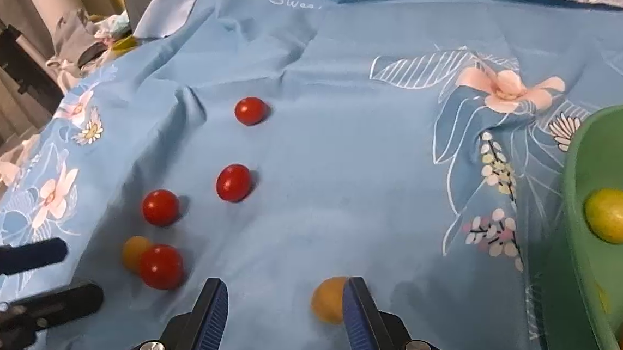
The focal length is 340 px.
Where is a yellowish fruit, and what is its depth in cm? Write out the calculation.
Pixel: (327, 296)
Endpoints: (325, 322), (330, 277)
Size in the image = sqrt((330 - 325)^2 + (322 - 277)^2) = 45 px
Physical size: about 2.4 cm
Distance from the camera = focal length * physical size / size in the image = 340 * 2.4 / 45 = 18.1 cm
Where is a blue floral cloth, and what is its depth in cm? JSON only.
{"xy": [430, 102], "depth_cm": 25.6}
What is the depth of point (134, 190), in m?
0.262
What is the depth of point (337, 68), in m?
0.285
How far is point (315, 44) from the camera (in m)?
0.365
